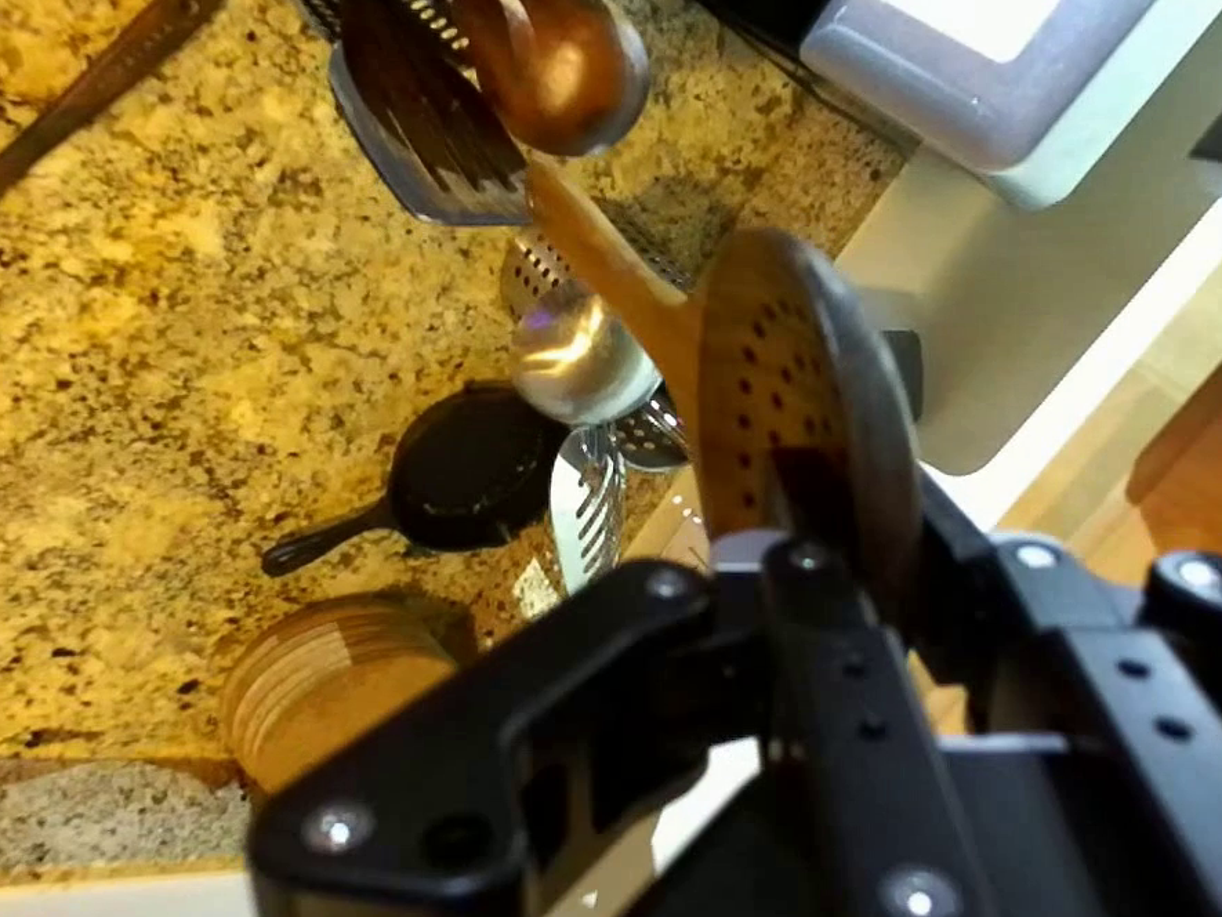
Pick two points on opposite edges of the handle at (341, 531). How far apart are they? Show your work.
Real size ~ 10.7 cm
Edges: (261, 566), (393, 510)
Size in pixels = sqrt((393 - 261)**2 + (566 - 510)**2) = 143 px
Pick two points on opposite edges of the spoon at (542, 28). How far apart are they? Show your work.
Real size ~ 6.2 cm
Edges: (470, 62), (603, 1)
Size in pixels = sqrt((603 - 470)**2 + (62 - 1)**2) = 146 px
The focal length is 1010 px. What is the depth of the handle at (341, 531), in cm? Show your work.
Distance from the camera = focal length * real size / size in pixels = 1010 * 10.7 / 143 = 75.6 cm
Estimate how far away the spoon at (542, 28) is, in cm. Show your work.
Distance from the camera = focal length * real size / size in pixels = 1010 * 6.2 / 146 = 42.9 cm
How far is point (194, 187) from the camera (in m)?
0.600
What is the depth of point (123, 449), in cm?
67.4
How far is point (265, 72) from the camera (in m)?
0.582
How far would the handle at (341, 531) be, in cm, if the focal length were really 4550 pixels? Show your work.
Distance from the camera = focal length * real size / size in pixels = 4550 * 10.7 / 143 = 340.5 cm
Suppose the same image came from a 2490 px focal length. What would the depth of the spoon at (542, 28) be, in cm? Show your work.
Distance from the camera = focal length * real size / size in pixels = 2490 * 6.2 / 146 = 105.7 cm
